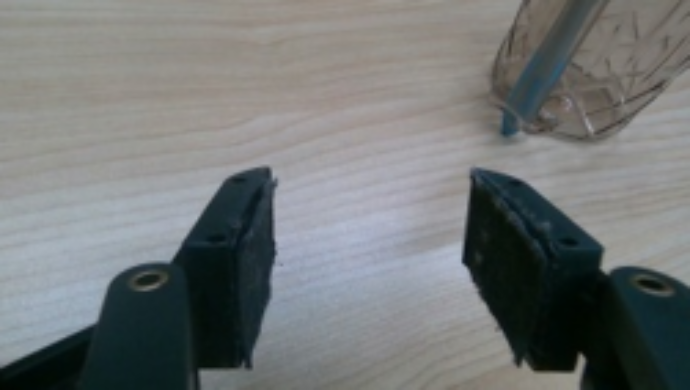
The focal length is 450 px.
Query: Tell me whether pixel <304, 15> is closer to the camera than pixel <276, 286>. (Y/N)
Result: N.
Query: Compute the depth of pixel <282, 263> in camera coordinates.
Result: Approximately 15.0 cm.
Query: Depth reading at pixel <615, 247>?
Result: Approximately 18.3 cm.
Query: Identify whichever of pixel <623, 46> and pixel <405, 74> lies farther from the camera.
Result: Pixel <405, 74>.
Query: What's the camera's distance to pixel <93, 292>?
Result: Approximately 13.3 cm.
